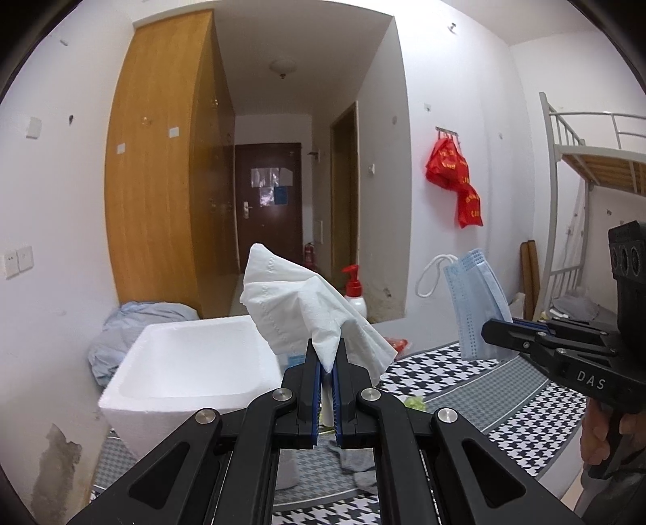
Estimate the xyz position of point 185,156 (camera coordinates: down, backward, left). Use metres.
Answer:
(-0.670, -1.067, 0.751)

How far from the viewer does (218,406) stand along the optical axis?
0.16 meters

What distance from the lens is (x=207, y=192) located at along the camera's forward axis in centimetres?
162.1

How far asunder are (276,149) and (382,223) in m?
2.59

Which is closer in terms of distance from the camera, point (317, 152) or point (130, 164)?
point (130, 164)

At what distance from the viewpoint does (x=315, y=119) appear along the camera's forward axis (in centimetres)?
325.2

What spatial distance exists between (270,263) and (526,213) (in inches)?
99.36

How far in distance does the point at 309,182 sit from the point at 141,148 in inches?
116.61

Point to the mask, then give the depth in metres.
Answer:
[478, 299], 0.164 metres

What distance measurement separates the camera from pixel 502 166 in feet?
4.85

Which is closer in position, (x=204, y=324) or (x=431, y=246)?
(x=204, y=324)

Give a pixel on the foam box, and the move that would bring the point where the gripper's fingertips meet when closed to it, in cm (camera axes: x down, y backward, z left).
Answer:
(181,363), offset (8.1, -16.3, 20.1)

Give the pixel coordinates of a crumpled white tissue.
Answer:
(298, 307)

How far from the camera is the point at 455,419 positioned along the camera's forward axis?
0.204 ft

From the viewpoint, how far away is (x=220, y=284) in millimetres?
2039

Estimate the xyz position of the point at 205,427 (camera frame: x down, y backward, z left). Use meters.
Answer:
(0.046, -0.061, 0.037)

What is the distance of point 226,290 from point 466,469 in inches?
98.98

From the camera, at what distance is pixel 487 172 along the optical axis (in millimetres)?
1455

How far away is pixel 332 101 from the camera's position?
2.43 metres

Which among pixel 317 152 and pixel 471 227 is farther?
pixel 317 152
